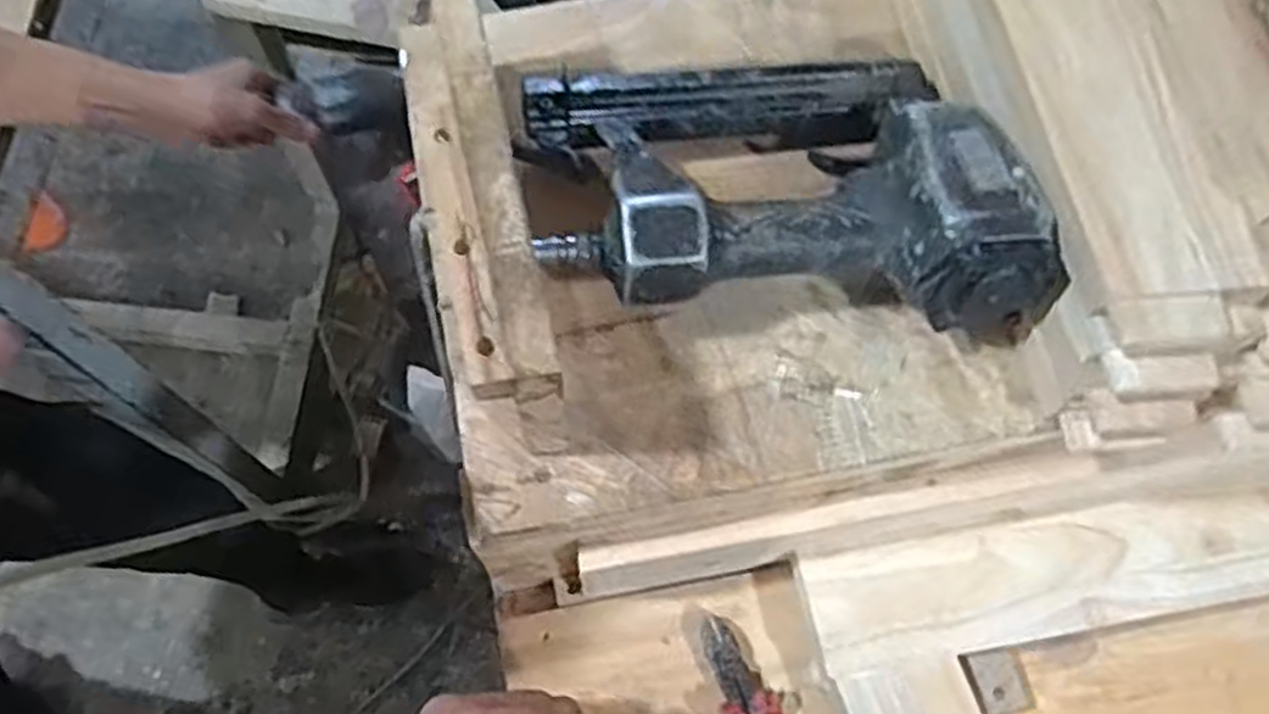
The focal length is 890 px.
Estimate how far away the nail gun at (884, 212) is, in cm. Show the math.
Endpoints: (530, 143), (1047, 199)
True size ≈ 25.1 cm
Size in pixels = √((1047 - 530)² + (199 - 143)²) = 520 px
Depth = focal length × true size / size in pixels = 890 × 25.1 / 520 = 43.0 cm
